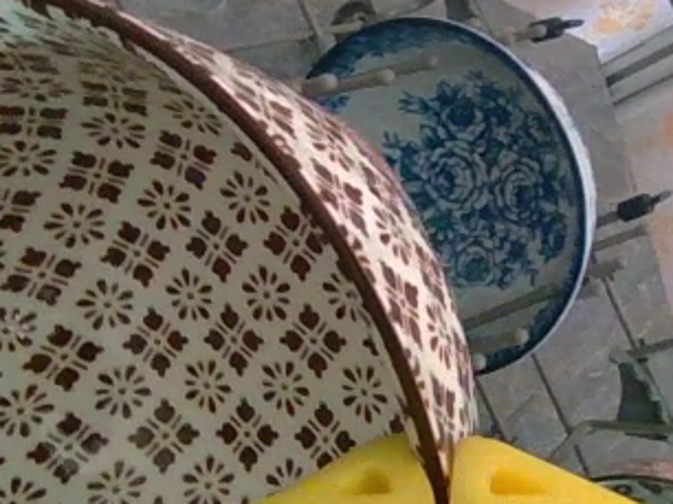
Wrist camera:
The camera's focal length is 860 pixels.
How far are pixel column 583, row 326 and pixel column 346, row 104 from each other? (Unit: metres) About 0.262 m.
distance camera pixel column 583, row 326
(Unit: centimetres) About 50.3 cm.
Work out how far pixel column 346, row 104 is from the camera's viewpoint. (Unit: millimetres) About 305 mm.
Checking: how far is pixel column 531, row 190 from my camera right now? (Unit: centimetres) About 29.9 cm.
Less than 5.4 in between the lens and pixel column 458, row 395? Yes.
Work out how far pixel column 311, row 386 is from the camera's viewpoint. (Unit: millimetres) About 156 mm.
